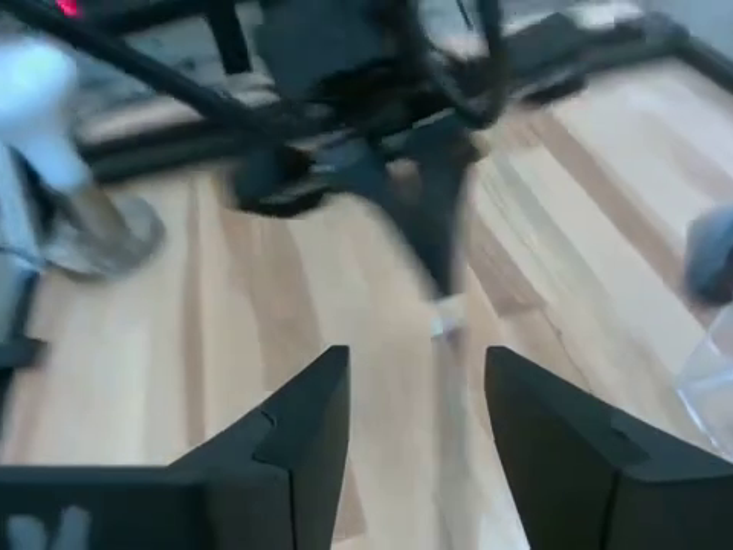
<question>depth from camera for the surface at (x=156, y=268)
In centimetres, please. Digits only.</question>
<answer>43.5</answer>
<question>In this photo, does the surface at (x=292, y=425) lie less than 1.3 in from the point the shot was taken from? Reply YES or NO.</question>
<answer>NO</answer>
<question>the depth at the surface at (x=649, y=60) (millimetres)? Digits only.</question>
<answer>583</answer>
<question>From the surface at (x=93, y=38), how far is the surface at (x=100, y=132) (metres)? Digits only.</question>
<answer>0.166</answer>
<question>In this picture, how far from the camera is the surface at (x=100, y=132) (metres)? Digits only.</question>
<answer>0.566</answer>
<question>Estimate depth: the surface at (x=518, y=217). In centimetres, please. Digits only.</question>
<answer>43.4</answer>
